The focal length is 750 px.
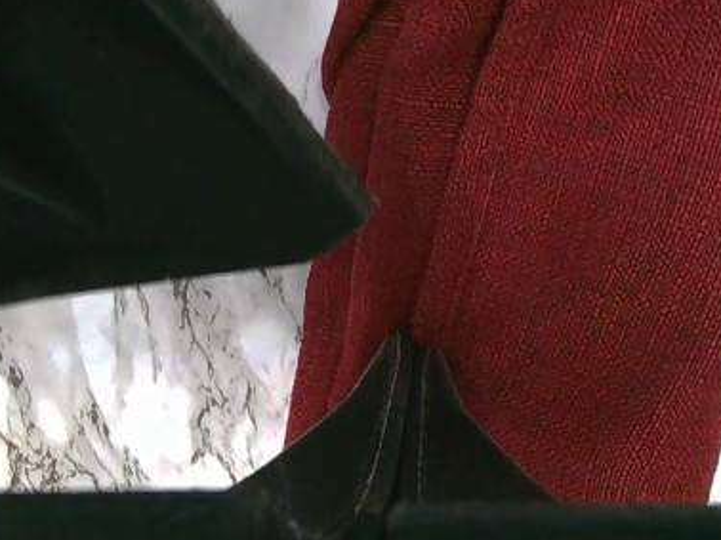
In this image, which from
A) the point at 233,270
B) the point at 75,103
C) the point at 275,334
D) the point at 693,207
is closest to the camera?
the point at 75,103

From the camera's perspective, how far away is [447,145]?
0.13 meters

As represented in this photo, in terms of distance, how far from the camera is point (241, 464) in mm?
170

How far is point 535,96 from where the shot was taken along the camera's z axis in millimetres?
123

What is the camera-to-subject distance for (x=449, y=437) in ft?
0.31

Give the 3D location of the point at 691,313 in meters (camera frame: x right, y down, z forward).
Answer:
(0.058, 0.008, 0.125)

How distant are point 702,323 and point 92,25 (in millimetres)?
106

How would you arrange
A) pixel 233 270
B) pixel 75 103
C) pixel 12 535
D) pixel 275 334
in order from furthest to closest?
pixel 275 334, pixel 233 270, pixel 75 103, pixel 12 535

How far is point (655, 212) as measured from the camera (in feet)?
0.40

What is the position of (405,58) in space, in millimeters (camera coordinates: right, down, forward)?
(8, -36, 127)

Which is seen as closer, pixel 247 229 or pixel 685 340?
pixel 247 229

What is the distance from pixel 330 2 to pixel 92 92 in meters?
0.08

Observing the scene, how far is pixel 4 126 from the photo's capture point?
7.3cm

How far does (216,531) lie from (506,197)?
0.10 m

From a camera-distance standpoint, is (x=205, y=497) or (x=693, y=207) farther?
(x=693, y=207)

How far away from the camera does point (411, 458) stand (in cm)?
8.9

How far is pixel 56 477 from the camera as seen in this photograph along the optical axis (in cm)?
17.9

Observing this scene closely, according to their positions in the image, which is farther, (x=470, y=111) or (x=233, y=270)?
(x=470, y=111)

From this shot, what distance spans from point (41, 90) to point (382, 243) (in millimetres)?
75

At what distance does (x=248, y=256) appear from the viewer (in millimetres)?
97

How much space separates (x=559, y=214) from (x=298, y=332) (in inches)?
2.48

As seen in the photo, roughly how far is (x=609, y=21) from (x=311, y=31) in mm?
59

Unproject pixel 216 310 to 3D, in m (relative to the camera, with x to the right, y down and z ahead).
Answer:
(-0.030, 0.009, 0.164)
